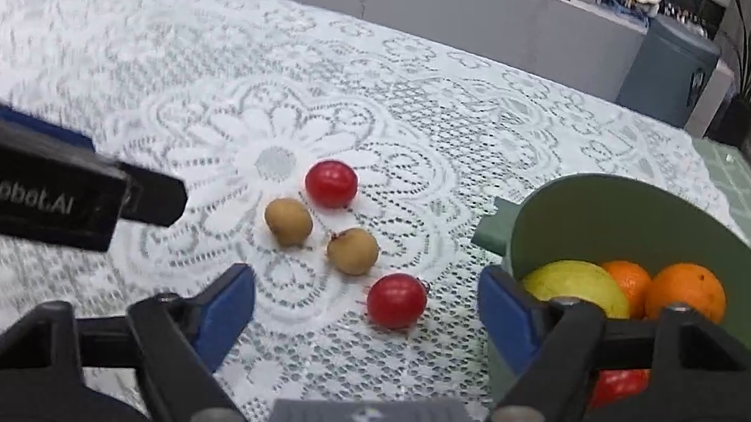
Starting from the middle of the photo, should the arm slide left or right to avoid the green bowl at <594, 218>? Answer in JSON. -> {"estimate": "left"}
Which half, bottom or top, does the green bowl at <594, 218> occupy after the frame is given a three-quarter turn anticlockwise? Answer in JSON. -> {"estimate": "bottom"}
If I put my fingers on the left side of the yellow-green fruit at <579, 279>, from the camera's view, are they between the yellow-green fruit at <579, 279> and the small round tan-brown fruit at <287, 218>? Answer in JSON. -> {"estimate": "yes"}
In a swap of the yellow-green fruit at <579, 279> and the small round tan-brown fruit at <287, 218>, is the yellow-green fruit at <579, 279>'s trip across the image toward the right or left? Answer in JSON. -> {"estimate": "left"}
